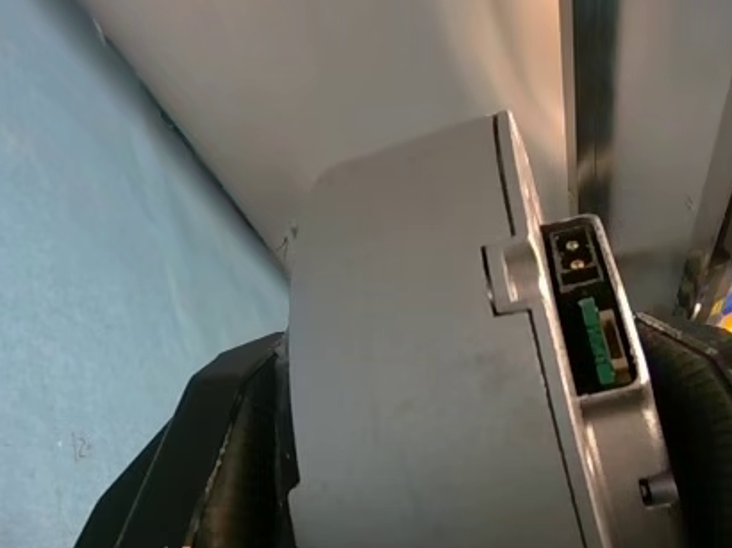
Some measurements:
- How far off is the housing at column 415, row 409 from whoever took this picture? In cm, please.
- approx. 7.4 centimetres
- At what distance from the camera does the surface at column 531, row 547 appear? In cm, please.
- approx. 6.8 centimetres
- Depth-wise, which is further back, the surface at column 366, row 395 or the surface at column 320, row 202?
- the surface at column 320, row 202
- Please tell me the depth of the surface at column 457, row 482 as seen from the camera. In cm, please.
- approx. 7.1 centimetres
- Roughly how far is the surface at column 457, row 482 from the housing at column 415, row 409 in the actual scene? In cm, please.
- approx. 0.9 centimetres
- How much distance separates the camera from the surface at column 499, row 420? In cm, please.
- approx. 7.1 centimetres
- From this vantage point, how far off is the surface at column 436, row 523? In cm, please.
- approx. 7.1 centimetres
- Compute the depth of the surface at column 577, row 372 in camera coordinates. In cm, please.
- approx. 8.2 centimetres
